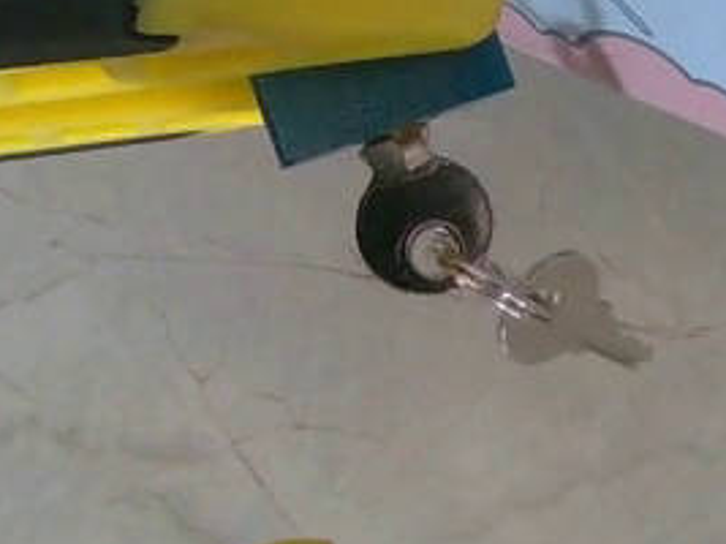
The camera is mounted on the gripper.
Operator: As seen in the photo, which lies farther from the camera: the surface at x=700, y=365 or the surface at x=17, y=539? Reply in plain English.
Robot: The more distant is the surface at x=17, y=539.
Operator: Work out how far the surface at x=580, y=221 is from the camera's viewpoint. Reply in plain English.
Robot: Estimated at 178 mm.
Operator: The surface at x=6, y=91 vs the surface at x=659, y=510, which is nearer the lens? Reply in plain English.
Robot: The surface at x=6, y=91 is closest.
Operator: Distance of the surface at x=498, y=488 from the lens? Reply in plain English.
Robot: The surface at x=498, y=488 sits about 176 mm away.
